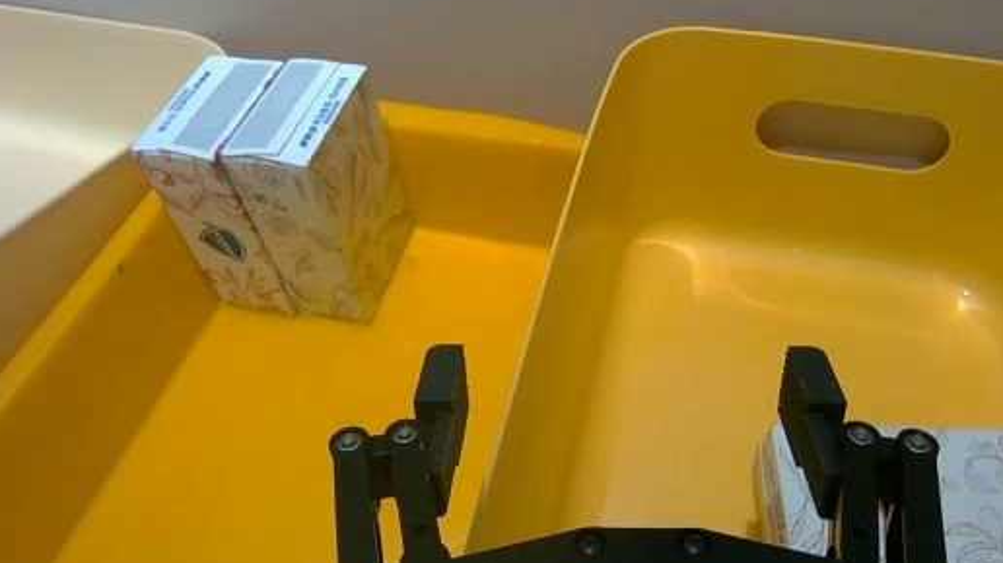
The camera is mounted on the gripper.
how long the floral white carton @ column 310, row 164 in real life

11.0 centimeters end to end.

